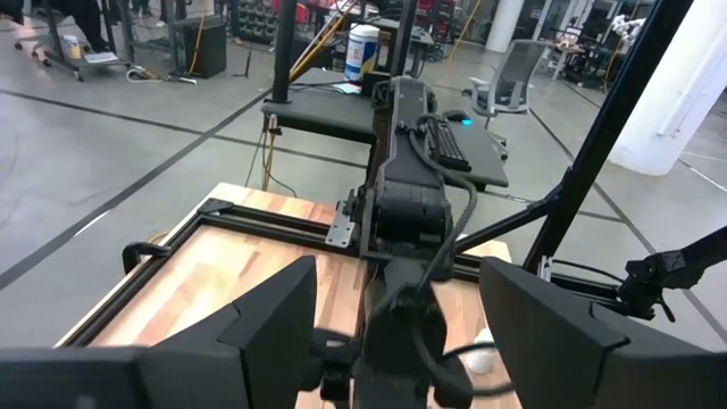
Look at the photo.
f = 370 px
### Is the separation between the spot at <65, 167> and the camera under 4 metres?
Yes.

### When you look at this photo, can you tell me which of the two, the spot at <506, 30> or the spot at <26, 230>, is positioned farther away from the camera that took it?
The spot at <506, 30>.

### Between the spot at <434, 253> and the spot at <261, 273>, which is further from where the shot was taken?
The spot at <261, 273>.

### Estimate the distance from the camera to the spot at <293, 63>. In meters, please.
About 1.3 metres.

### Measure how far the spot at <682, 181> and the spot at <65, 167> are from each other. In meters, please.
About 5.7 metres.

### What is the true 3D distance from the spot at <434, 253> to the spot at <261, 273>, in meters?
About 0.5 metres.

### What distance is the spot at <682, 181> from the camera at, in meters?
About 4.0 metres.

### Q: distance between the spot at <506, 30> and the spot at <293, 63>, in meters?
About 5.3 metres.

